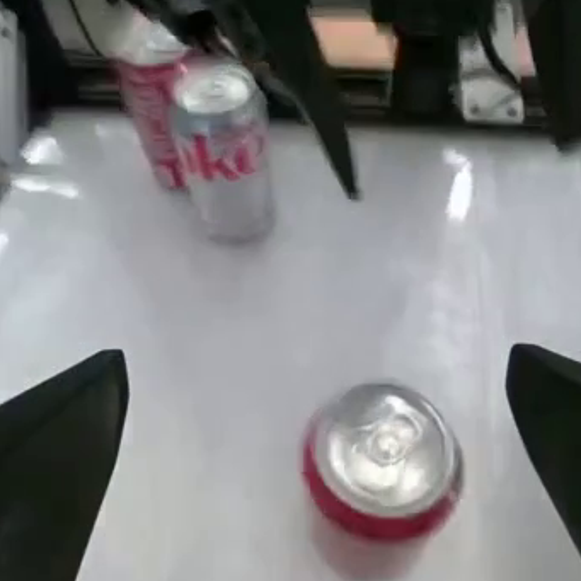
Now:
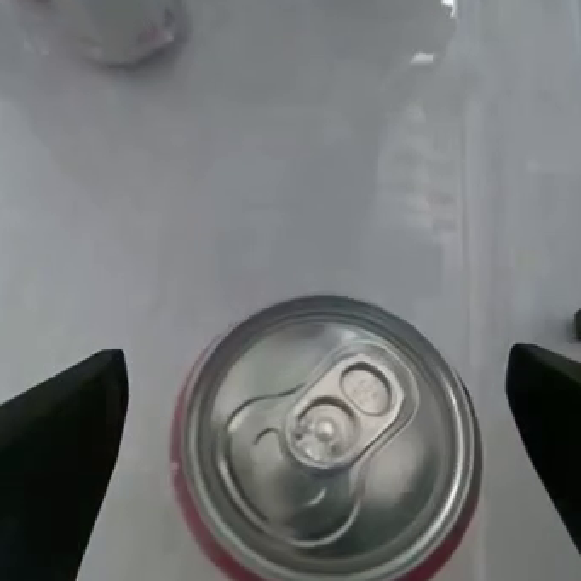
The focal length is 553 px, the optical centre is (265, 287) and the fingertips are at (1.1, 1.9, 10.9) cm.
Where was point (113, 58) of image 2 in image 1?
[225, 237]
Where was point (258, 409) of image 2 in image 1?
[353, 434]
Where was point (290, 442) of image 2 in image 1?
[369, 450]
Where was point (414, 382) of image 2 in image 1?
[427, 426]
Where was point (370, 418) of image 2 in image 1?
[405, 441]
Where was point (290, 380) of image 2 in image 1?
[367, 422]
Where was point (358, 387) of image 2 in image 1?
[400, 427]
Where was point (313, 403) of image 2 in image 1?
[380, 433]
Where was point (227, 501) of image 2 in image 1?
[336, 475]
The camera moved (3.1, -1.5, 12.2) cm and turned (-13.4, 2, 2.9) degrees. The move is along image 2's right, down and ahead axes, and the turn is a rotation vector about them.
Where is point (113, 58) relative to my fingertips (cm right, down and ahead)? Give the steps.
Same point in image 1: (225, 237)
Lens distortion: small
With the camera's turn undone = (225, 237) rotated by (13.4, -2, -2.9) degrees = (197, 104)
Shift in x = 197 - 113 = 84 px
Pixels from centre = 197 - 265 = -68 px
Depth = (focal length · move right - pixels from centre · move ahead) / shift = (553 · 3.1 - (-68) · 12.2) / 84 = (1714.3 - (-829.6)) / 84 = 2543.9 / 84 = 30.3 cm
Right of the camera = (x - centre x) · depth / focal length = (113 - 265) · 30.3 / 553 = -8.3 cm
Down from the camera = (y - centre y) · depth / focal length = (58 - 287) · 30.3 / 553 = -12.5 cm
Offset = (right, down, depth) - fingertips = (-8.3, -12.5, 30.3) - (1.1, 1.9, 10.9) = (-9.4, -14.4, 19.4) cm
Is that point where the fingertips would close? no
